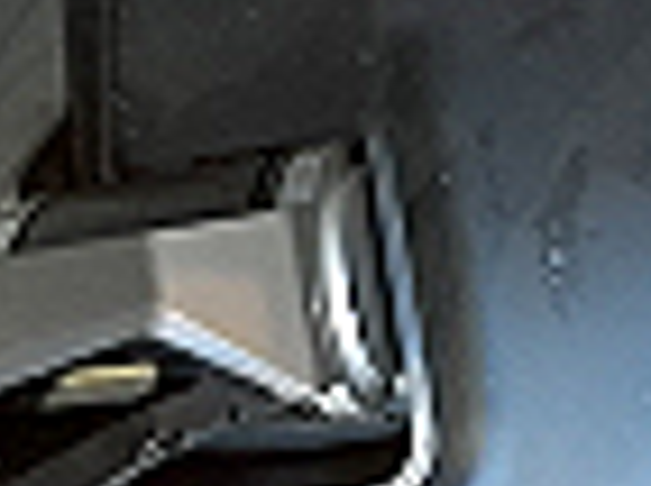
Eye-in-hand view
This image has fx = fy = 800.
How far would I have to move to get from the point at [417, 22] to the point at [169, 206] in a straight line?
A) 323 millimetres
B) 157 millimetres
B) 157 millimetres

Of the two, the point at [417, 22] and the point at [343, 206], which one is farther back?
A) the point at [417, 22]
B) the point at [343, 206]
A) the point at [417, 22]

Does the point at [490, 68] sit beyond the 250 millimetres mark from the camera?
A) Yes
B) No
A) Yes

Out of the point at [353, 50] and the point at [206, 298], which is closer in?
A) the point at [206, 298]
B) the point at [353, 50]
A) the point at [206, 298]

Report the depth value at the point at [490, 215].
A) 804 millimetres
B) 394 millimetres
B) 394 millimetres

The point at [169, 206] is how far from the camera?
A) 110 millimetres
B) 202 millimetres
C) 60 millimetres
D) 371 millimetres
D) 371 millimetres

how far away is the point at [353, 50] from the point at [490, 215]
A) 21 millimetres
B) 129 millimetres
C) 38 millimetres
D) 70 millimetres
B) 129 millimetres

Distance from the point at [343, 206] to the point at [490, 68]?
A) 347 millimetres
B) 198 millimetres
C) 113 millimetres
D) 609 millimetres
C) 113 millimetres

